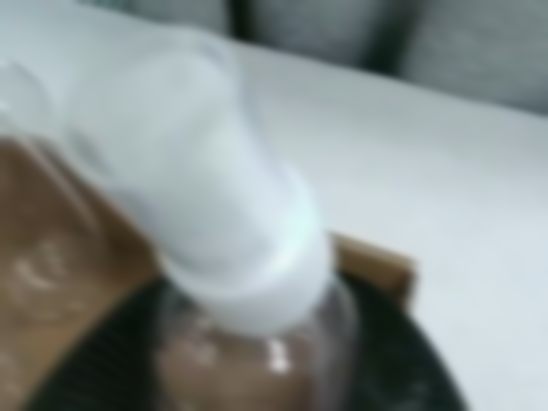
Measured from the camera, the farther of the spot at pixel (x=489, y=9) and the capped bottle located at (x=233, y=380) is the spot at pixel (x=489, y=9).
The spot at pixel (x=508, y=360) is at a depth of 17.6 centimetres.
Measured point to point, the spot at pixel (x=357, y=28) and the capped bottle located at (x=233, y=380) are 22.4 centimetres apart.
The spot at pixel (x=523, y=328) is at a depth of 18.4 centimetres.
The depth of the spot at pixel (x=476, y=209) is 21.7 centimetres.
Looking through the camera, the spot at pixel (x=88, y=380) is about 8.7 centimetres away.
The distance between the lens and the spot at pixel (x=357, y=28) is 27.4 centimetres.
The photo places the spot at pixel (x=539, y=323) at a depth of 18.5 centimetres.
